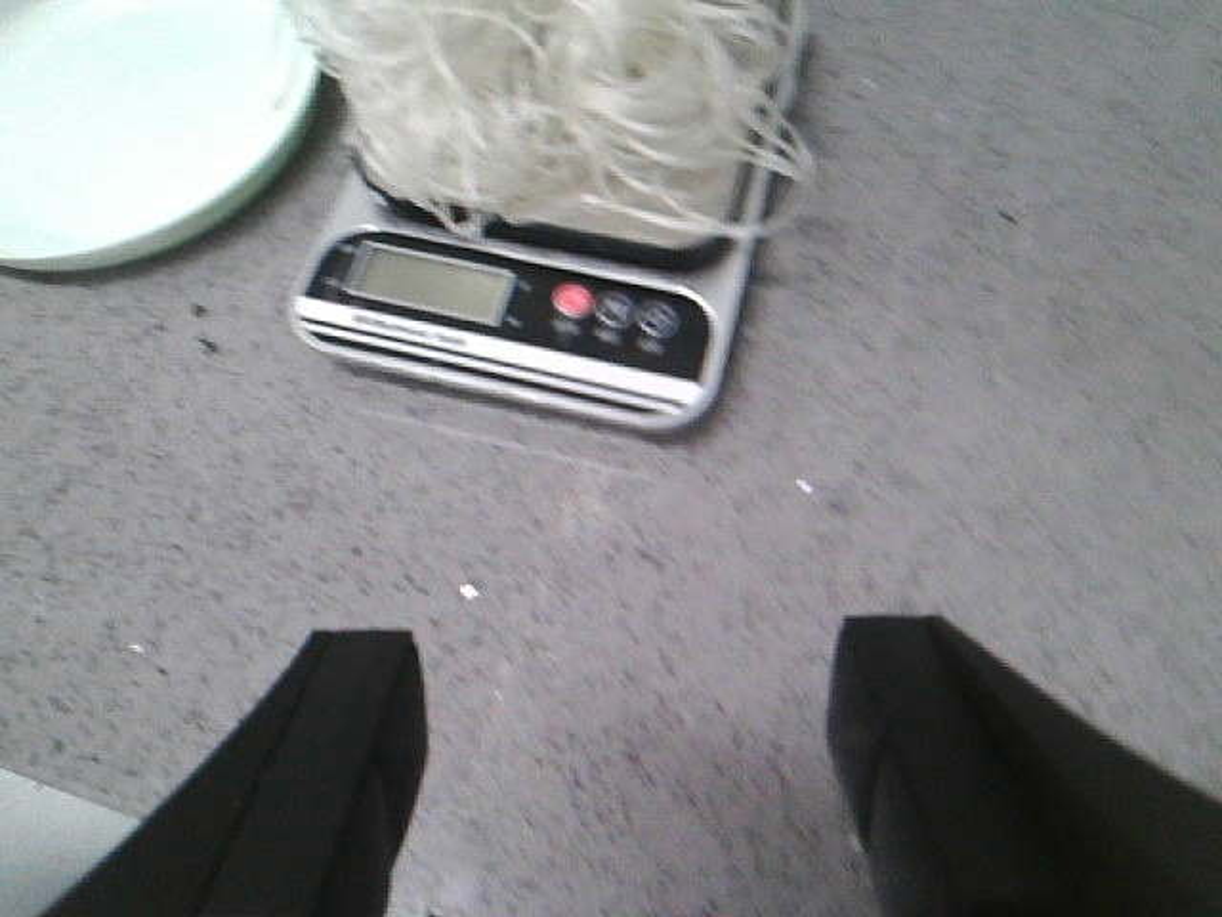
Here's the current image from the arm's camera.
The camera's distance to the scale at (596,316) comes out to 31.4 centimeters.
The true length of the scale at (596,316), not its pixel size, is 14.9 centimeters.
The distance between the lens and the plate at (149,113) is 39.1 centimeters.
